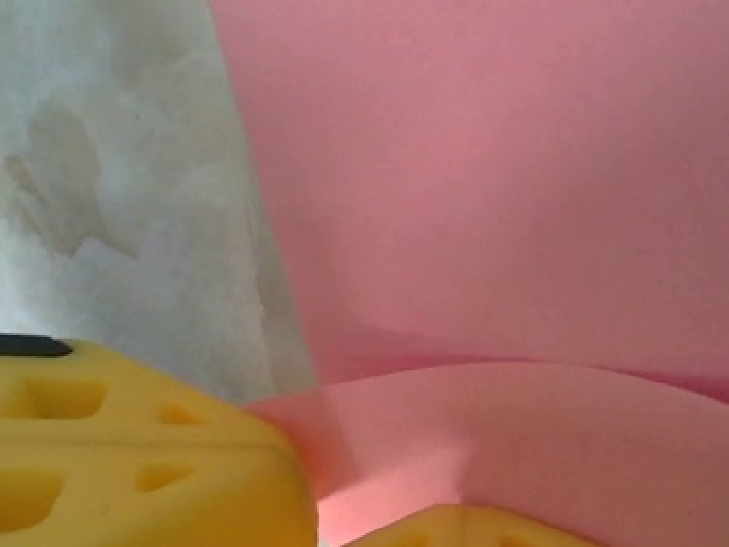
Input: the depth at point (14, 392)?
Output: 9.1 centimeters
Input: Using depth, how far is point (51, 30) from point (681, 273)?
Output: 10.5 centimeters
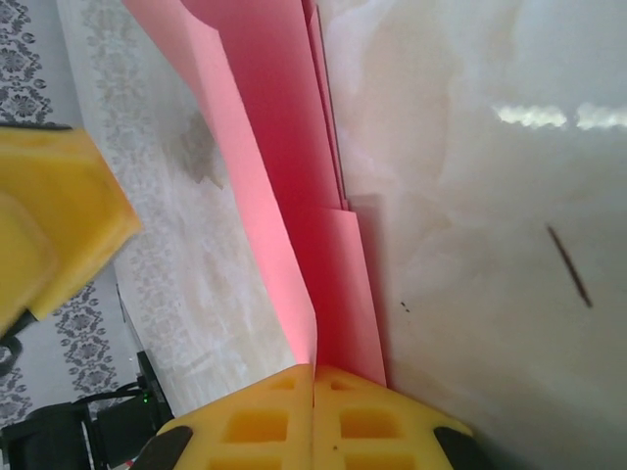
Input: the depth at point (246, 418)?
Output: 7.1 centimeters
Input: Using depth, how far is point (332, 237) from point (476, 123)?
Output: 3.5 centimeters
